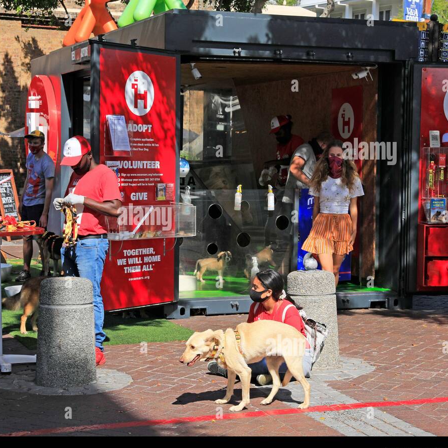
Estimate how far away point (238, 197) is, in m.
10.133
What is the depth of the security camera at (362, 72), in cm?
1043.0
